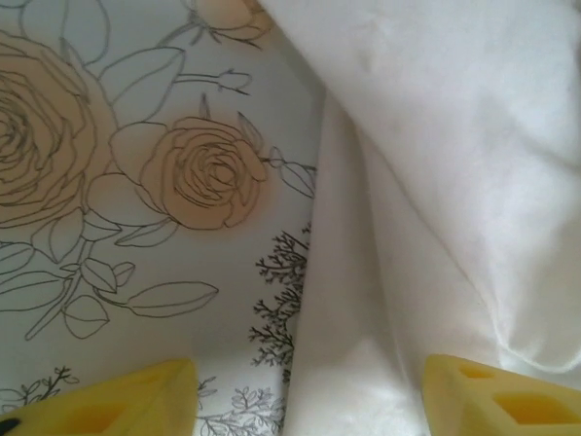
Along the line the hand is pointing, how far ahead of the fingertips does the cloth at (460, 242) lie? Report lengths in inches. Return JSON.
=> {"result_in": 1.1}
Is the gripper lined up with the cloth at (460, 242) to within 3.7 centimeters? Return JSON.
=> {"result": false}
